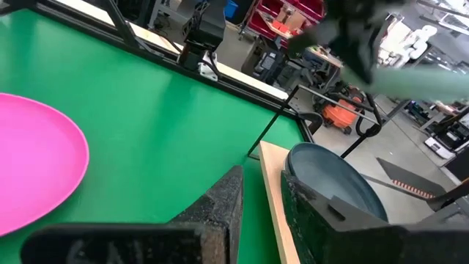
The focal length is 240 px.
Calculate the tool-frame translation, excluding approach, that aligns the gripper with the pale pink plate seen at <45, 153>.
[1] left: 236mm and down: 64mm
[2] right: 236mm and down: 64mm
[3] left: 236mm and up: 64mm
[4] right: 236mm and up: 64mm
1

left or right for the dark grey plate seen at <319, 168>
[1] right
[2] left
1

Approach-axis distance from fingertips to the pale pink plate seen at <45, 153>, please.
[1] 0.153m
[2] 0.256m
1

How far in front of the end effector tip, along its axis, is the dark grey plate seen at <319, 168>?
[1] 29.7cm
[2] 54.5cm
1

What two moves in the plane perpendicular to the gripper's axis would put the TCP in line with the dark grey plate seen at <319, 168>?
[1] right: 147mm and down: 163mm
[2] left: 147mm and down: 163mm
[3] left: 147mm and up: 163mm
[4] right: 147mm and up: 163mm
1

